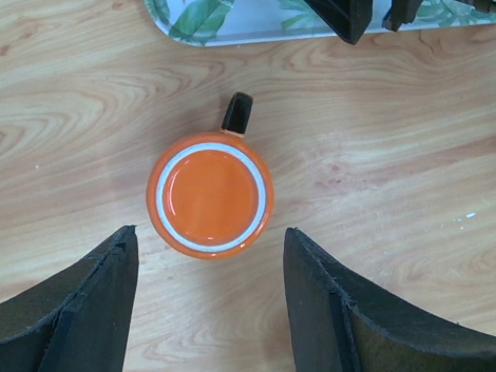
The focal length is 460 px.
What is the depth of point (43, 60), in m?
0.36
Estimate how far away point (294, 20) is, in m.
0.37
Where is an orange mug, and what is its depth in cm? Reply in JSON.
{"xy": [210, 195], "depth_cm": 29.3}
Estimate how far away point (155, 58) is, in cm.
36.8
